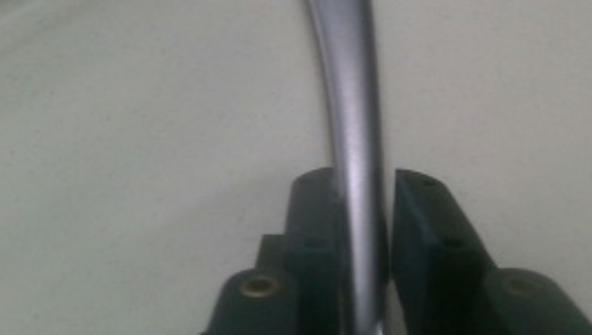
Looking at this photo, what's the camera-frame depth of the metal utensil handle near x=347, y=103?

Depth: 4.3 in.

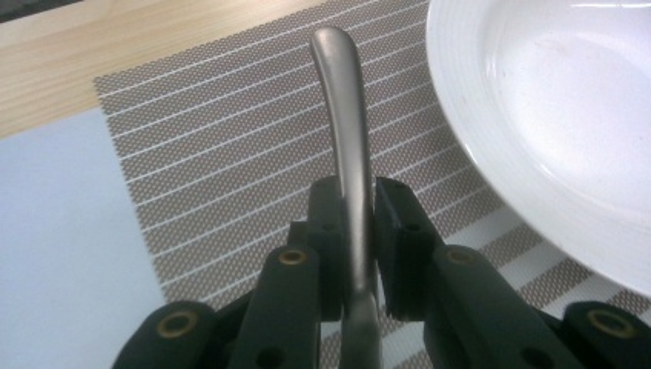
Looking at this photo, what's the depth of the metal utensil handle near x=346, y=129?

Depth: 4.1 in.

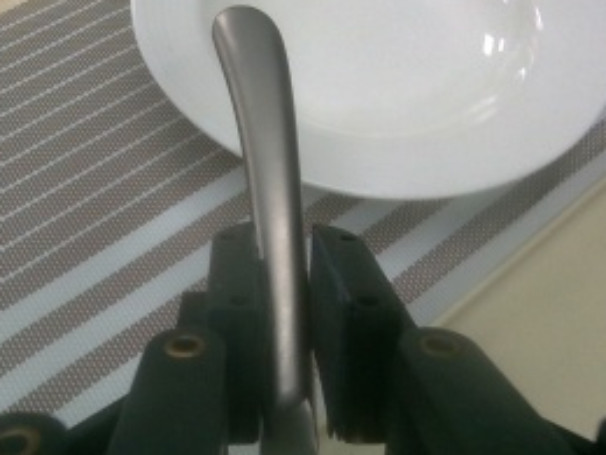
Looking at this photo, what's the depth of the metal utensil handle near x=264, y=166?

Depth: 4.0 in.

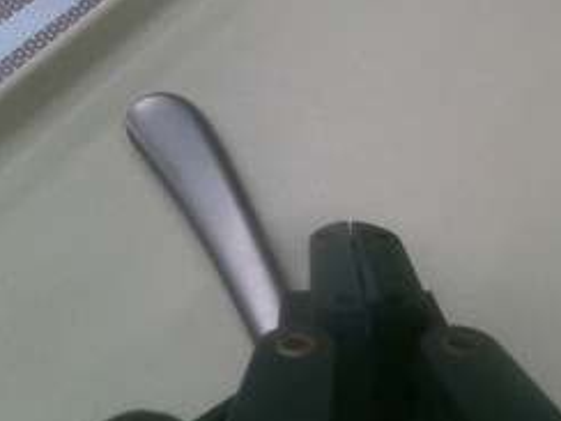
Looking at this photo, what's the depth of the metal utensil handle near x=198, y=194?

Depth: 4.7 in.

